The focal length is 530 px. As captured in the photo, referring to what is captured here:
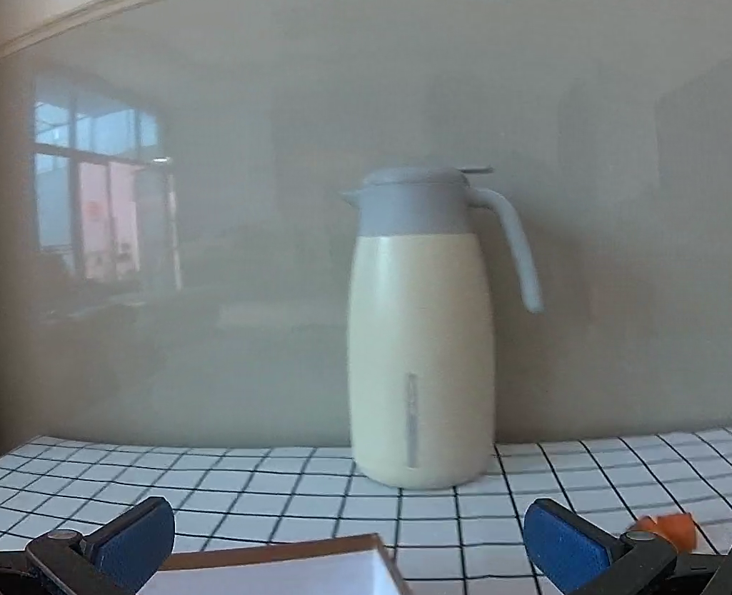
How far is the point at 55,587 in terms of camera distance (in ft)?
0.222

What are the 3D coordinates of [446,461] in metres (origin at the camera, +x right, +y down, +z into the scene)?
(0.070, 0.138, 0.437)

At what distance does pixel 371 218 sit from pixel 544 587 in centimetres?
31.6

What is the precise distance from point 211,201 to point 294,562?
40.8cm

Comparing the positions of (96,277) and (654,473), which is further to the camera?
(96,277)

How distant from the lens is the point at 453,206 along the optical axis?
440 mm

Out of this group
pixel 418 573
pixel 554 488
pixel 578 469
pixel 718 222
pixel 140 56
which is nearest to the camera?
pixel 418 573

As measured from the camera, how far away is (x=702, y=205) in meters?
0.511

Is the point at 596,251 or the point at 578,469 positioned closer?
the point at 578,469

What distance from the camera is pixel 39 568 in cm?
7.1

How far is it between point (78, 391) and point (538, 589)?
22.60 inches

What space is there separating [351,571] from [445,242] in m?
0.265

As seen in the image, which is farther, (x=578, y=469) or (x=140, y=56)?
(x=140, y=56)

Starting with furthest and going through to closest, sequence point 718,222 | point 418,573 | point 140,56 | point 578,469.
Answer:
point 140,56 > point 718,222 > point 578,469 > point 418,573

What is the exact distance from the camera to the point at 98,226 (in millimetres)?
582

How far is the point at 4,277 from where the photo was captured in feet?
1.974

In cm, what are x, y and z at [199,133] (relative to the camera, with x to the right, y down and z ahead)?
(-18.3, -18.9, 56.2)

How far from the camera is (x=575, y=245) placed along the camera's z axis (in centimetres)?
53.1

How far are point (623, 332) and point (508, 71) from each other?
11.99 inches

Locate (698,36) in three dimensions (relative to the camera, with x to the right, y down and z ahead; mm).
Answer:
(390, -327, 492)

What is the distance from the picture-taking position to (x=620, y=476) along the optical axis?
436 millimetres

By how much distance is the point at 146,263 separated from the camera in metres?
0.579

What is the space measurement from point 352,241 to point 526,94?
24.6 centimetres
